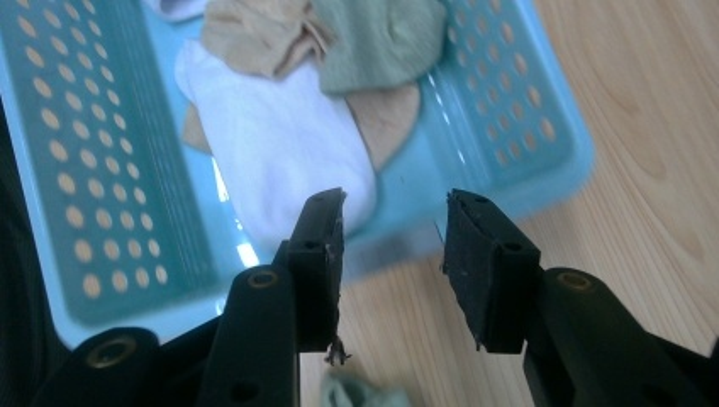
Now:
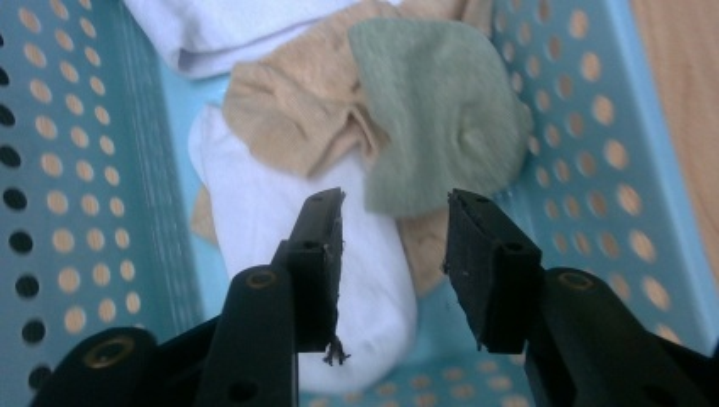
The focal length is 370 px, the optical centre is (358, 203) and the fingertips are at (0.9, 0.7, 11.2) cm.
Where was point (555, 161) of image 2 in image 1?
[467, 39]
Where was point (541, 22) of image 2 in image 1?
out of view
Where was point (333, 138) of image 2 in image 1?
[291, 44]
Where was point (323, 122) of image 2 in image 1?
[282, 33]
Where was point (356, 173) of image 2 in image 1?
[314, 74]
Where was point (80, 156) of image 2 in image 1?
[91, 94]
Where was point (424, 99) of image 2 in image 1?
[359, 2]
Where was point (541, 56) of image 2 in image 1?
out of view
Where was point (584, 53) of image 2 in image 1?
out of view
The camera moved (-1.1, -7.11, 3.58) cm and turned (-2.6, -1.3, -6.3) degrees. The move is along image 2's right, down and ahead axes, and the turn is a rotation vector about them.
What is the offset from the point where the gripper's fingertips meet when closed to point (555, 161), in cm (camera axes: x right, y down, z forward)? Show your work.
Match in image 1: (467, 39)
Lens distortion: small
Without the rotation = (467, 39) rotated by (2.6, 1.3, 6.3) degrees = (497, 31)
Shift in y = 31 − 161 = -130 px
Pixels from centre = 31 − 203 = -172 px
Depth = (focal length × move down − pixels from centre × move ahead) / shift = (370 × (-7.11) − (-172) × 3.58) / (-130) = (-2630.7 − (-615.76)) / (-130) = -2014.94 / (-130) = 15.5 cm
Right of the camera = (x − centre x) × depth / focal length = (555 − 358) × 15.5 / 370 = 8.3 cm
Down from the camera = (y − centre y) × depth / focal length = (161 − 203) × 15.5 / 370 = -1.8 cm
Offset = (right, down, depth) − fingertips = (8.3, -1.8, 15.5) − (0.9, 0.7, 11.2) = (7.4, -2.5, 4.3) cm
Between the fingers? no
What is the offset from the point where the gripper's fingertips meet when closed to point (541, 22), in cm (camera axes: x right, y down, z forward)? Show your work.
Match in image 1: out of view, so can't triangulate
Depth by eye ≈ 14.0 cm
Right of the camera = (x − centre x) × depth / focal length = (541 − 358) × 14.0 / 370 = 6.9 cm
Down from the camera = (y − centre y) × depth / focal length = (22 − 203) × 14.0 / 370 = -6.8 cm
Offset = (right, down, depth) − fingertips = (6.9, -6.8, 14.0) − (0.9, 0.7, 11.2) = (6.0, -7.5, 2.8) cm
Between the fingers? no
